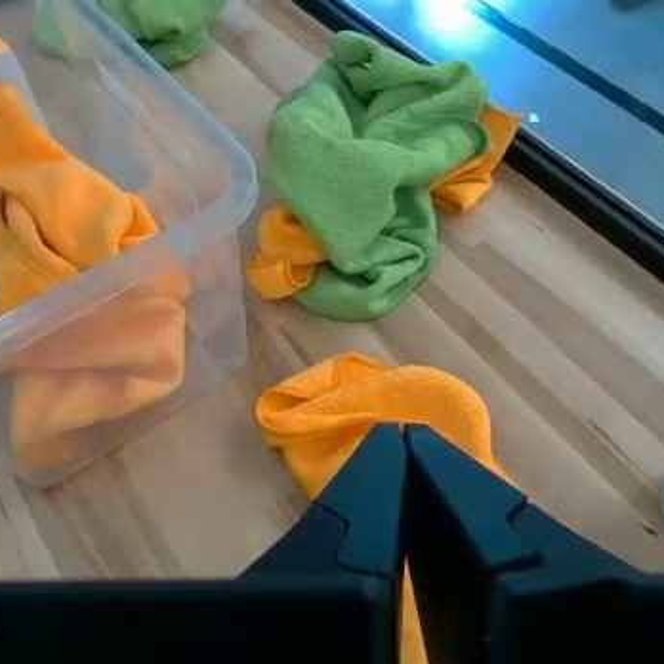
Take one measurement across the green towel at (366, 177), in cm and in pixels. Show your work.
Actual size ≈ 12.3 cm
Opposite edges: (271, 133), (434, 208)
Apparent size = √((434 - 271)² + (208 - 133)²) = 179 px
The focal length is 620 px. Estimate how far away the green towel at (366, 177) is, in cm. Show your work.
Distance = focal length · actual size / apparent size = 620 · 12.3 / 179 = 42.6 cm
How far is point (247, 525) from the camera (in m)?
0.336
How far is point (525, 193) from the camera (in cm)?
47.2
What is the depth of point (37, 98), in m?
0.413
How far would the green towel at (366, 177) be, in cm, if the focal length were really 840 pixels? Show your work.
Distance = focal length · actual size / apparent size = 840 · 12.3 / 179 = 57.7 cm
